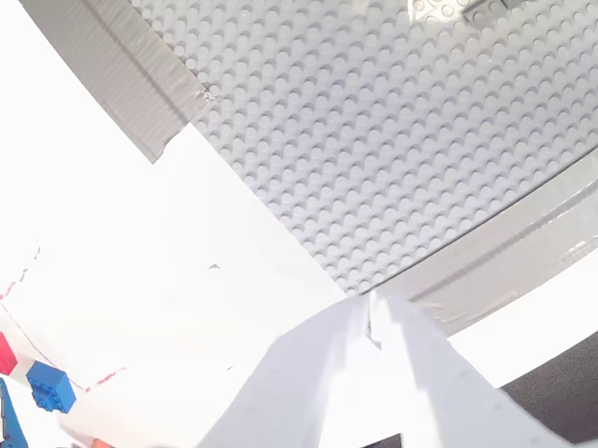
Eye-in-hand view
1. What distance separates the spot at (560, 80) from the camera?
about 18.7 cm
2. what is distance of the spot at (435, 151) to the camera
about 21.0 cm
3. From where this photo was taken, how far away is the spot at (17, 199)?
about 25.2 cm
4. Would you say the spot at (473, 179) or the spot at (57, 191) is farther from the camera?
the spot at (57, 191)
